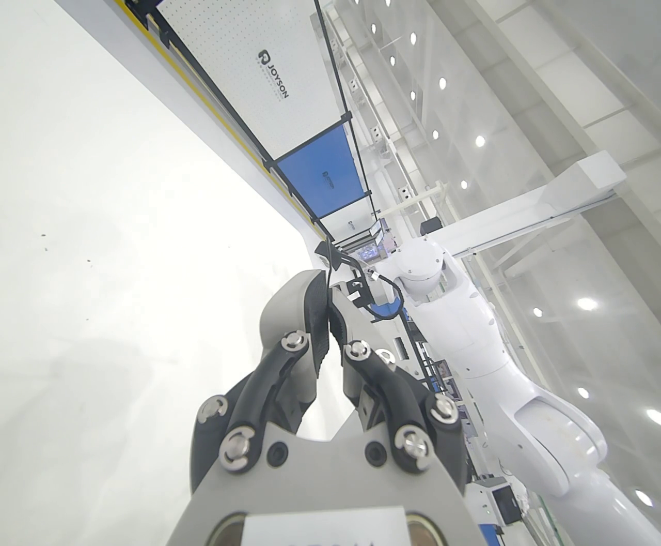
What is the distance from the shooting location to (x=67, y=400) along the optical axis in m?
0.14

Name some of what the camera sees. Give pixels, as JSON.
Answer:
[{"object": "black zip tie", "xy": [330, 266]}]

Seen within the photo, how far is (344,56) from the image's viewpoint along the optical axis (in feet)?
13.79

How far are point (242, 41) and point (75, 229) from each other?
2269 millimetres

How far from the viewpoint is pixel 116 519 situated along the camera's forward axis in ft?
0.46

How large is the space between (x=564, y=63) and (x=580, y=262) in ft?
7.35

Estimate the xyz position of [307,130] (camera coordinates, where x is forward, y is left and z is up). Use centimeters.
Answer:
(221.2, 18.0, 151.6)

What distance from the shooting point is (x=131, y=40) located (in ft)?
4.11

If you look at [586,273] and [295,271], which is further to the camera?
[586,273]

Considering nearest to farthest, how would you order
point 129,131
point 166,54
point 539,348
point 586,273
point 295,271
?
point 129,131 → point 295,271 → point 166,54 → point 586,273 → point 539,348

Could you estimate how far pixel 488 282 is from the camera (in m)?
4.14

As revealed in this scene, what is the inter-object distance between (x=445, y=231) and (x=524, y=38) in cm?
231.0

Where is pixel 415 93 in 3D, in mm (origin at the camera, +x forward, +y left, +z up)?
(4306, -1667, 3658)

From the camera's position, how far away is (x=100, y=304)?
0.608 ft

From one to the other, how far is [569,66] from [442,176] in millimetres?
2112

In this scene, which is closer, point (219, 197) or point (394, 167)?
point (219, 197)

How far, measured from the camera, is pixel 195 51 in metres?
1.63

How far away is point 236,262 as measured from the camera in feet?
1.27
